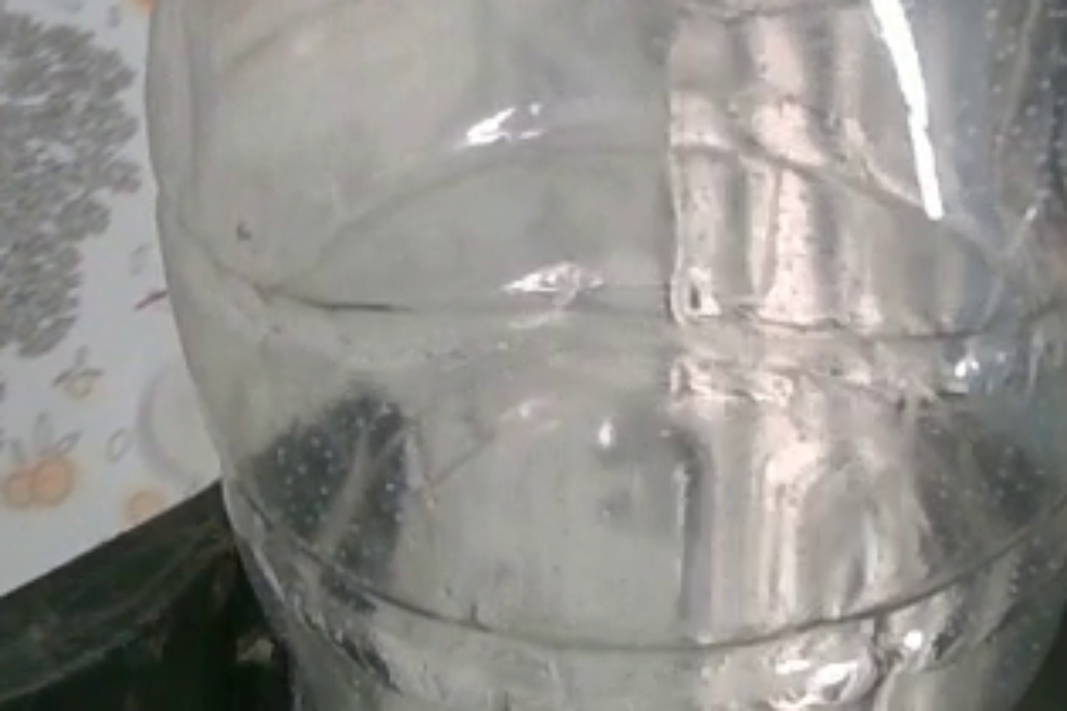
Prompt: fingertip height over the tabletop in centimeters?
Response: 21.4 centimeters

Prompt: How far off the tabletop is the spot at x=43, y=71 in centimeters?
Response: 0.0 centimeters

